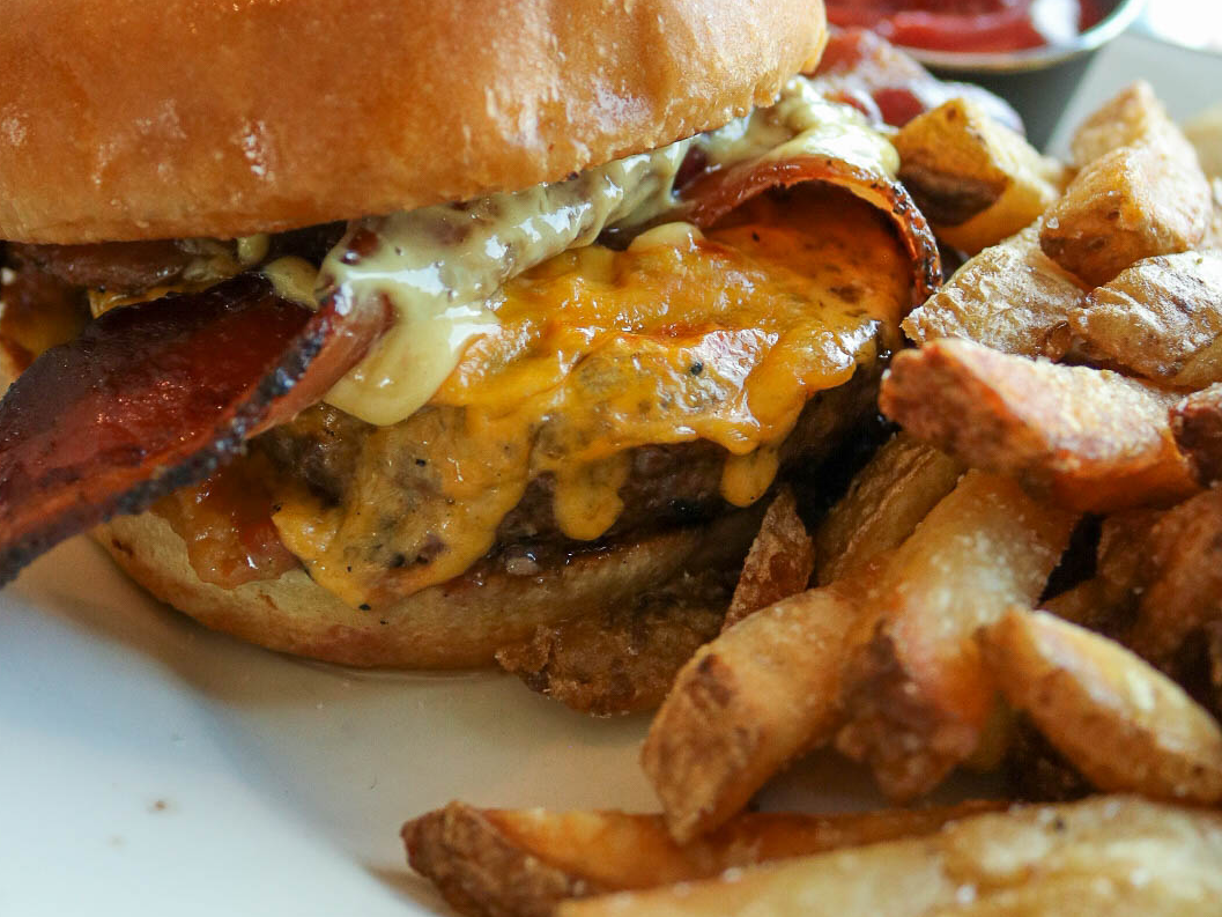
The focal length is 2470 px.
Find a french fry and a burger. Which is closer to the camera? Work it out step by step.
French fry: at (621, 849), depth: about 24.8 cm
Burger: at (395, 235), depth: about 29.1 cm
Compare the depths: 24.8 < 29.1
Closer to the camera: french fry
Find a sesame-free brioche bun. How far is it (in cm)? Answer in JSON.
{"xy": [354, 27], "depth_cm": 27.9}
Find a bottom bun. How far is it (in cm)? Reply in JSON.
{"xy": [434, 609], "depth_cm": 30.2}
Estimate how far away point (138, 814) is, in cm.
26.4
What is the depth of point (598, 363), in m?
0.290
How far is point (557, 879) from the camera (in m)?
0.247
